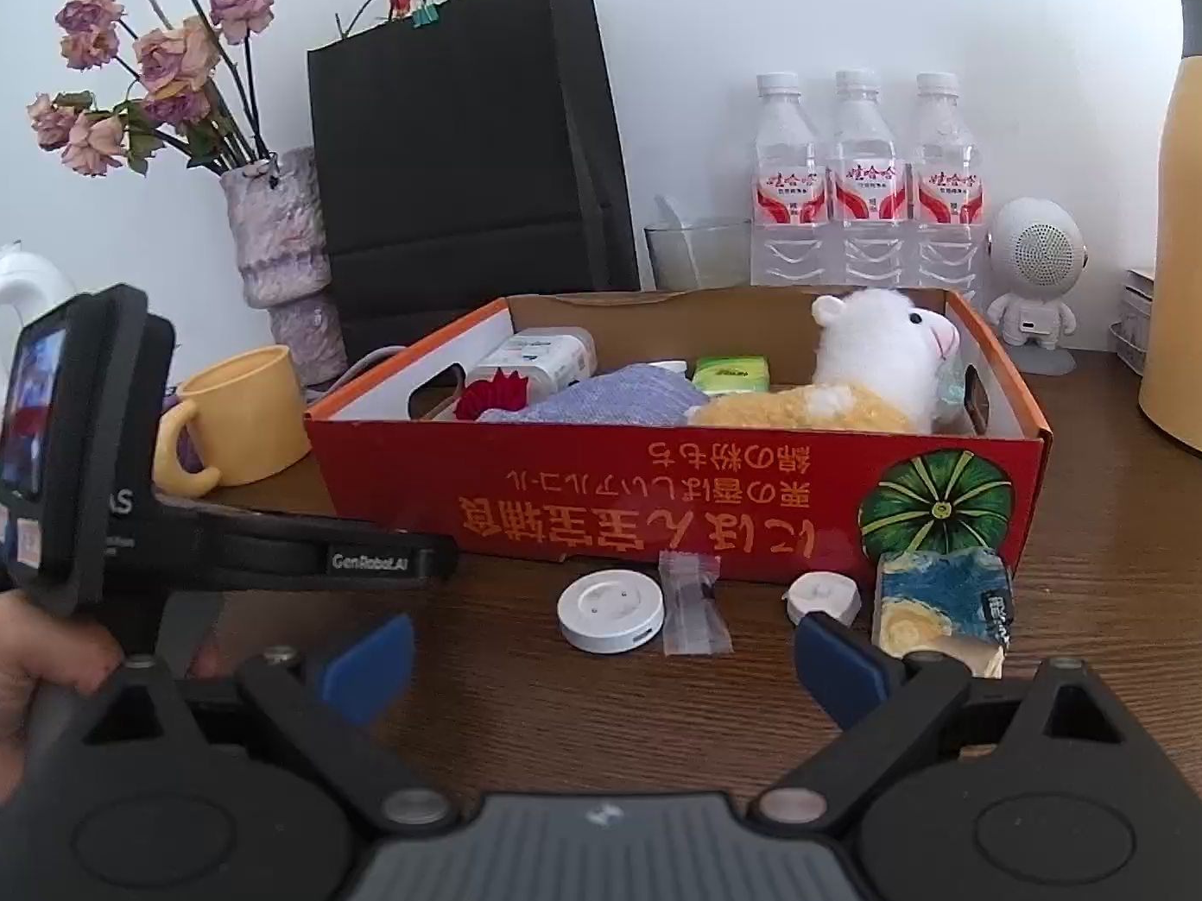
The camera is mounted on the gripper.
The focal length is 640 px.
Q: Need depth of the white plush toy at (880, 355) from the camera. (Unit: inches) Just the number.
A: 9.8
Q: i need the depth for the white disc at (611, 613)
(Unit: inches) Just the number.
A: 9.4
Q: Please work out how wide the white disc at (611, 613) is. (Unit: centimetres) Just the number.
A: 4.0
